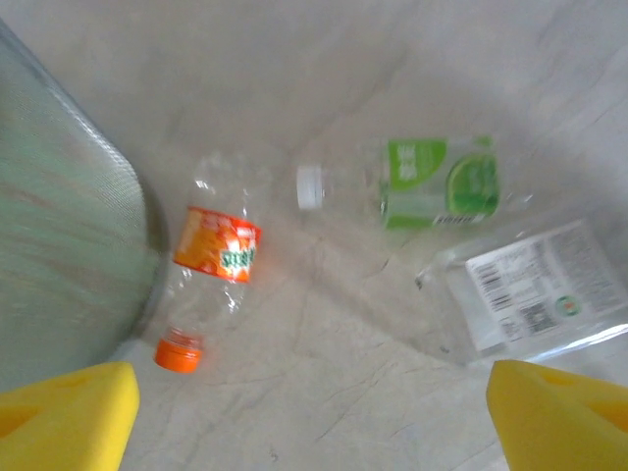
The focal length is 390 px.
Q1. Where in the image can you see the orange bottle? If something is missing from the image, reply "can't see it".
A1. (x=216, y=245)

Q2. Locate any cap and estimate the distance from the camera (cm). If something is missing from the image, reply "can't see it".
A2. (x=178, y=350), 25.9cm

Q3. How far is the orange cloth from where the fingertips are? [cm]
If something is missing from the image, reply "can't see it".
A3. can't see it

